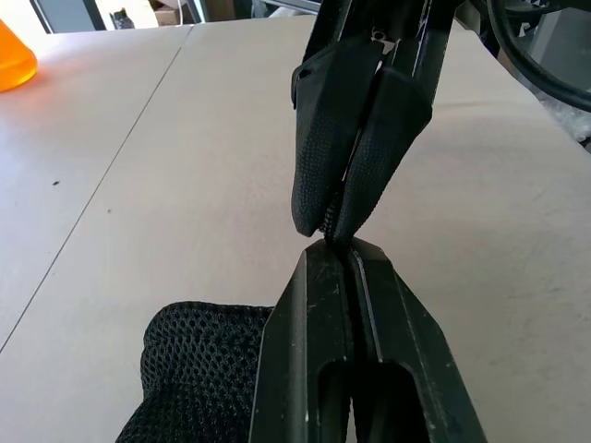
Input: Quick one: the spot at <584, 332> or the spot at <362, 143>, which is farther out from the camera?
(A) the spot at <362, 143> (B) the spot at <584, 332>
Output: (B)
Input: Quick one: the spot at <219, 269> or the spot at <338, 104>, which is farther out from the camera?
(A) the spot at <219, 269> (B) the spot at <338, 104>
Output: (A)
Input: Quick one: the spot at <371, 293> or the spot at <479, 188>, which is farther out from the camera?
(A) the spot at <371, 293> (B) the spot at <479, 188>
Output: (B)
Input: Estimate the camera's range to the spot at <126, 257>.
(A) 129mm (B) 224mm
Output: (B)
Input: What is the true 3D distance from the spot at <362, 143> to the spot at <584, 332>?
(A) 85mm (B) 165mm
Output: (B)
Input: So how far is the spot at <479, 188> from the spot at <219, 269>?
(A) 267mm (B) 178mm
Output: (B)
Input: For the log: distance between the spot at <126, 257> and the spot at <371, 293>?
(A) 196mm (B) 107mm
Output: (A)
